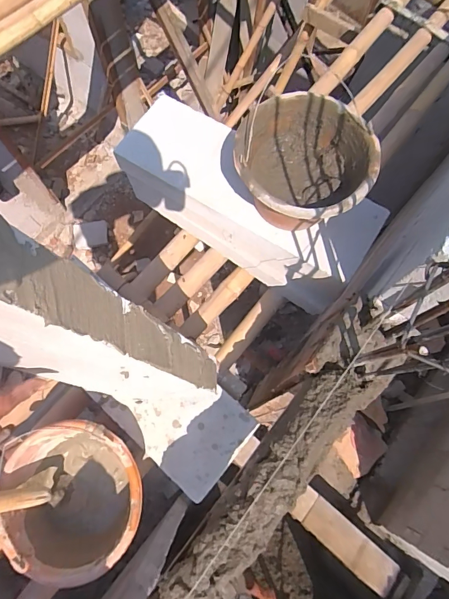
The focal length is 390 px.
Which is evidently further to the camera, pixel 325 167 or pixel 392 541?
pixel 392 541

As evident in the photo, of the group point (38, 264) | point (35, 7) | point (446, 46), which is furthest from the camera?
point (35, 7)

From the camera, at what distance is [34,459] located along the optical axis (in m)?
0.776

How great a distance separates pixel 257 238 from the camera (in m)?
0.841

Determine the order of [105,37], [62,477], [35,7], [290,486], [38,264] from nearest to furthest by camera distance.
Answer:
[38,264], [290,486], [62,477], [35,7], [105,37]

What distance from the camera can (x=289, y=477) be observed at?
0.572 meters

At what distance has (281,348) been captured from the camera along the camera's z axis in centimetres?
286.8

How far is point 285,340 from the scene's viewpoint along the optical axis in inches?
113.82

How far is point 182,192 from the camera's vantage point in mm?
858

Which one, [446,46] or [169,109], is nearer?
[169,109]

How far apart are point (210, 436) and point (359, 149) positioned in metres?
0.633

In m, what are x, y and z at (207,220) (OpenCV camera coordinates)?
(-0.041, -0.188, 0.911)

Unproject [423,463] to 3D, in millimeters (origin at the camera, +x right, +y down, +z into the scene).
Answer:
(1199, 984, 2500)

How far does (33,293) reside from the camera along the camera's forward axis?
368 mm

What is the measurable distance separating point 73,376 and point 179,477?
1.080 ft

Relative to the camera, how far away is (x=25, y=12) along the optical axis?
4.356 feet

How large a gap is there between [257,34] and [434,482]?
8.996 feet

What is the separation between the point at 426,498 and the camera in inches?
89.93

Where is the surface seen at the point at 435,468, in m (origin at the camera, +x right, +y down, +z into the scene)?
(1.219, 0.971, 2.396)

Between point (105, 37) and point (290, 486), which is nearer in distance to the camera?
point (290, 486)

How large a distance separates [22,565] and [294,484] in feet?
1.598

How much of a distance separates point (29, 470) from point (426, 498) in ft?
7.392

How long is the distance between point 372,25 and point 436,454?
231.6cm
